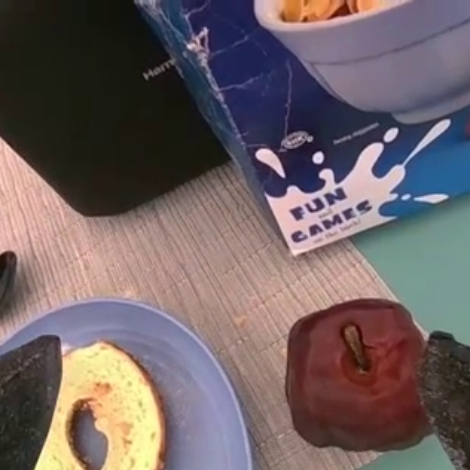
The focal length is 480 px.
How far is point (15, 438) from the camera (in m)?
0.084
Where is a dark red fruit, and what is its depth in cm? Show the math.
Pixel: (359, 377)
Edge pixels: (352, 300), (360, 450)
Size in the image = √((360 − 352)² + (450 − 300)²) = 150 px
Real size ≈ 5.5 cm
Depth = focal length × real size ÷ size in the image = 480 × 5.5 ÷ 150 = 17.6 cm
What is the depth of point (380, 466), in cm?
21.7
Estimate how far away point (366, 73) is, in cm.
18.6
